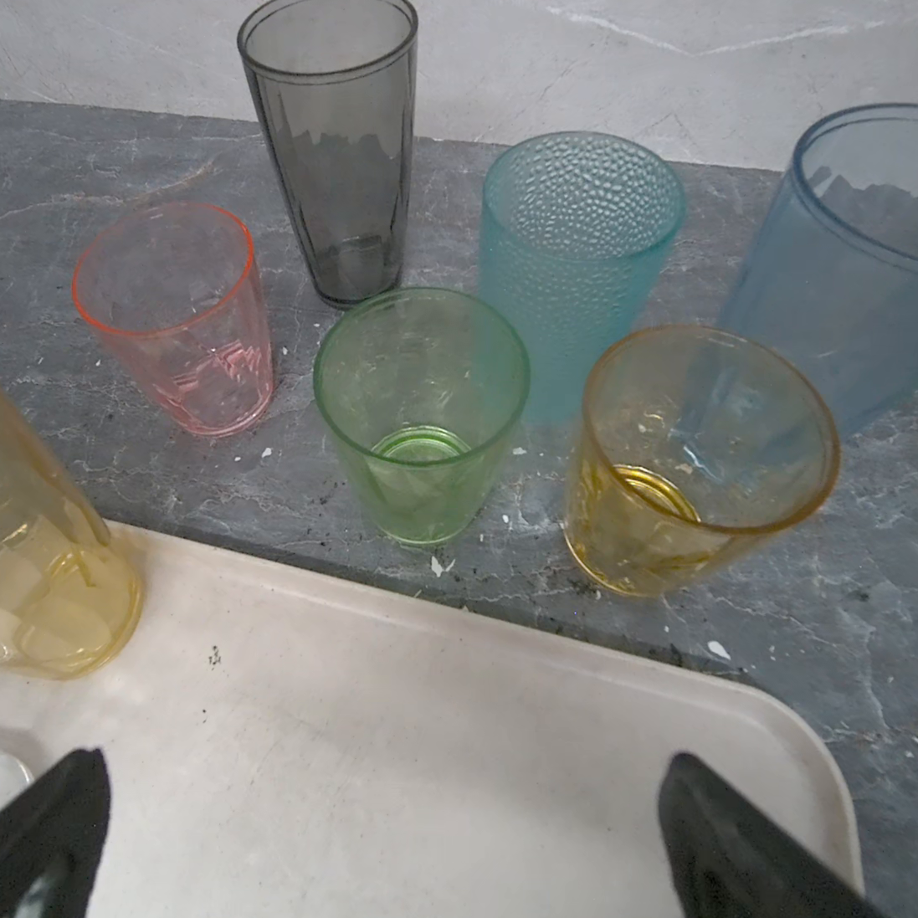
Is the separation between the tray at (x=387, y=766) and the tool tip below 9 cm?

nope

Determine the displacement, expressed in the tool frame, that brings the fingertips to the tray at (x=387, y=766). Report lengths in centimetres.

left by 0.2 cm, then down by 11.9 cm, then forward by 8.9 cm

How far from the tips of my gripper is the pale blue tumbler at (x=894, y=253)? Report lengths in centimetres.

around 19.3 cm

